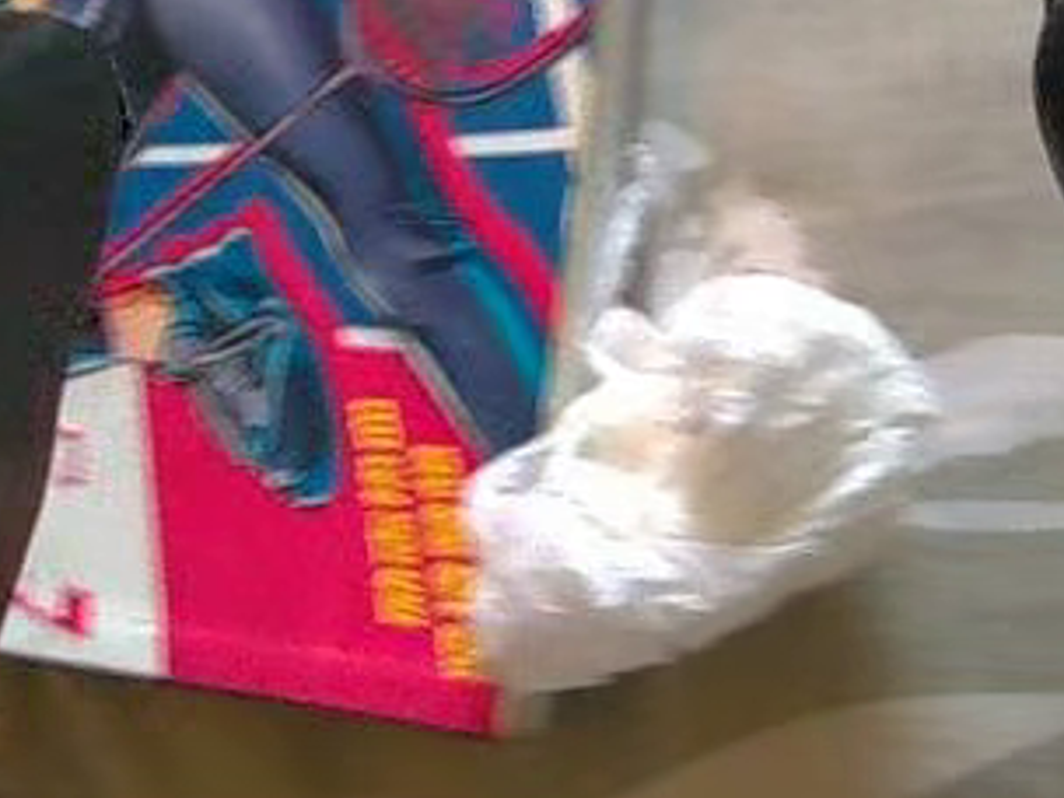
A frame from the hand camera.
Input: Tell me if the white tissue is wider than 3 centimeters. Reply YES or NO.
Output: YES
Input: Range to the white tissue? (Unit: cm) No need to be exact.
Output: About 15 centimeters
